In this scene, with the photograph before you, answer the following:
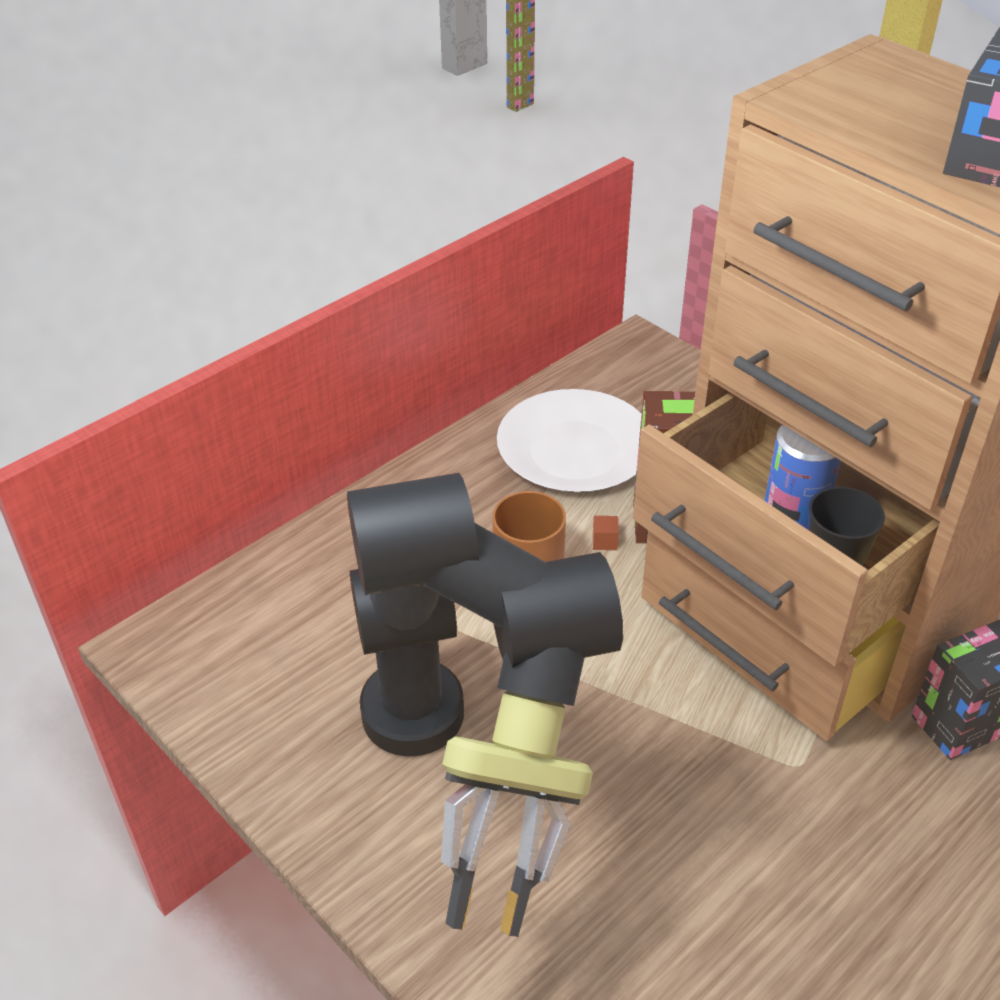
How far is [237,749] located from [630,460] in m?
0.62

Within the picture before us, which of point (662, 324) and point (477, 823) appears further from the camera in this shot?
point (662, 324)

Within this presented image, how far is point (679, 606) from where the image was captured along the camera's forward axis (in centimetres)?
137.9

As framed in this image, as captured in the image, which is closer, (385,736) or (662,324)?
(385,736)

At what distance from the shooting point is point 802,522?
126.3 centimetres

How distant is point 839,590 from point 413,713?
0.45 m

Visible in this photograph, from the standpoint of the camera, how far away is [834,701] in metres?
1.24

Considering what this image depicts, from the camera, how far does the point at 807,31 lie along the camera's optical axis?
13.705 ft

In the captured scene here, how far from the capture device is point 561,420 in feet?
5.52

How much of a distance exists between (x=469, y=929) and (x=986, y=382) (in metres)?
0.67

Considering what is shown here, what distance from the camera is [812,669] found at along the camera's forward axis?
1.25 metres

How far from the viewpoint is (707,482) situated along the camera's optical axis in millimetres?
1192

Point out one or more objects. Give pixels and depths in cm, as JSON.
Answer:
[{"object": "block", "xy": [605, 532], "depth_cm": 149.1}]

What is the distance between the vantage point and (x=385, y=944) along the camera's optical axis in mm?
1147

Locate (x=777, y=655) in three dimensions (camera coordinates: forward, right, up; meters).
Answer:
(1.281, 0.286, -0.160)

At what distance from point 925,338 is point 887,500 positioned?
0.992 ft

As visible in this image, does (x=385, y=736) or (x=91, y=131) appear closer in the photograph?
(x=385, y=736)

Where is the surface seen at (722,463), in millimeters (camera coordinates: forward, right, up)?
(1370, 245, 40)
